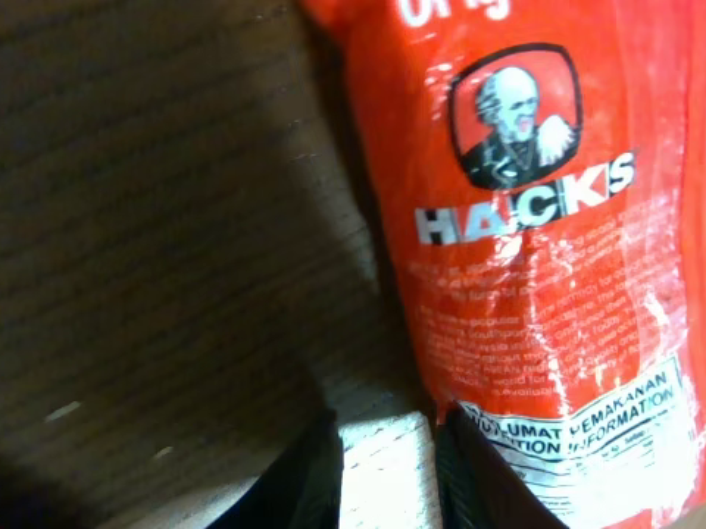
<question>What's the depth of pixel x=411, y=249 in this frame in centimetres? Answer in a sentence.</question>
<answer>In this image, the depth of pixel x=411, y=249 is roughly 7.2 cm.</answer>
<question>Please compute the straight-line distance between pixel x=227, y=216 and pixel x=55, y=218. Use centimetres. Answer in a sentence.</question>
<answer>Pixel x=227, y=216 and pixel x=55, y=218 are 2.5 cm apart.</answer>
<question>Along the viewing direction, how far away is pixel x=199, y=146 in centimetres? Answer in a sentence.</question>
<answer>The distance between the camera and pixel x=199, y=146 comes out to 7.7 cm.</answer>
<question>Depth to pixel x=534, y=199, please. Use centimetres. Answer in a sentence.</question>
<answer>The distance between the camera and pixel x=534, y=199 comes out to 6.4 cm.</answer>
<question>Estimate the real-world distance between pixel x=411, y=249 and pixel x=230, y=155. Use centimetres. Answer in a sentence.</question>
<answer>The vector from pixel x=411, y=249 to pixel x=230, y=155 has a length of 3.3 cm.</answer>
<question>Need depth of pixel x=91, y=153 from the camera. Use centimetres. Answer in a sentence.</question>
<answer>Pixel x=91, y=153 appears at a camera distance of 7.3 cm.</answer>
